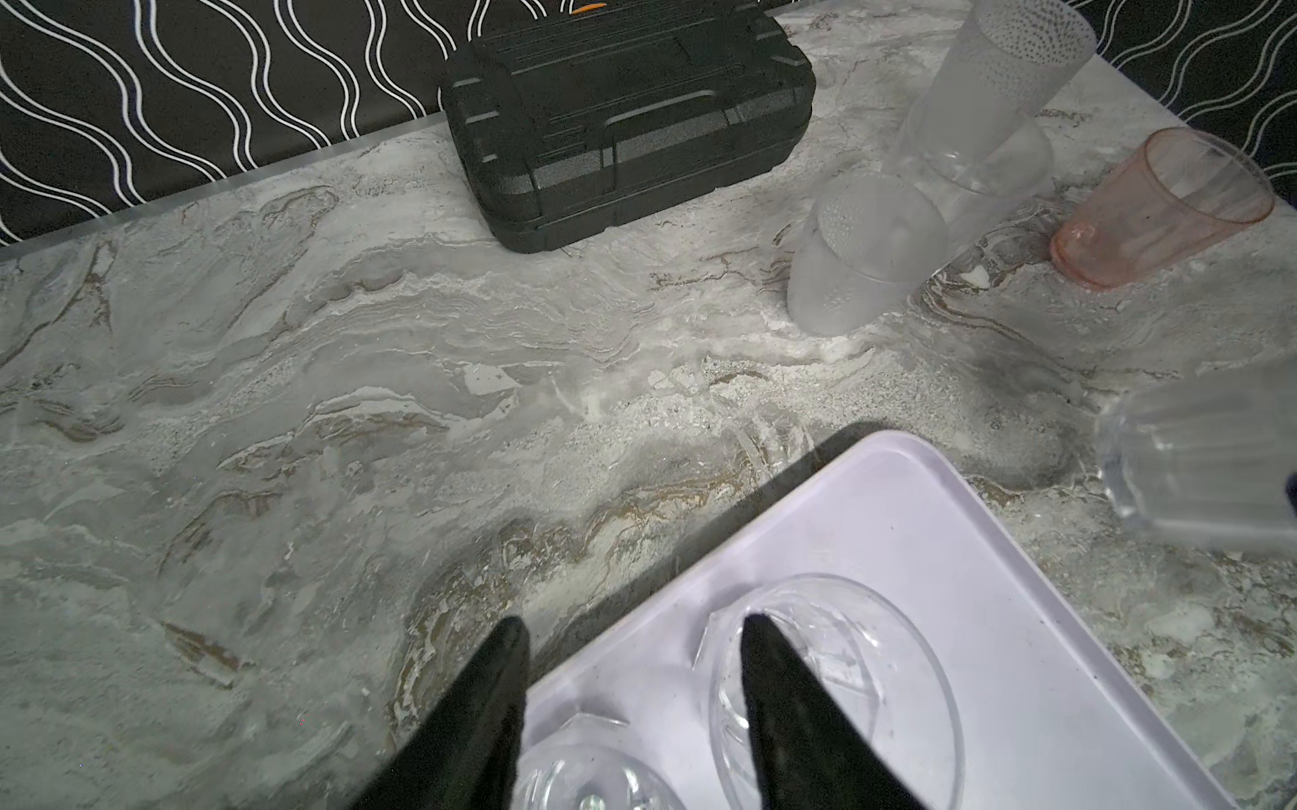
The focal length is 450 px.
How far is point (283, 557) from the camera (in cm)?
24.3
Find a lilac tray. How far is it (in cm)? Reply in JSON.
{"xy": [1069, 740], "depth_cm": 22.4}
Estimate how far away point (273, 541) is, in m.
0.246
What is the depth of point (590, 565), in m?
0.248
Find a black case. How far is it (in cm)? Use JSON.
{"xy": [619, 108], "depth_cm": 28.8}
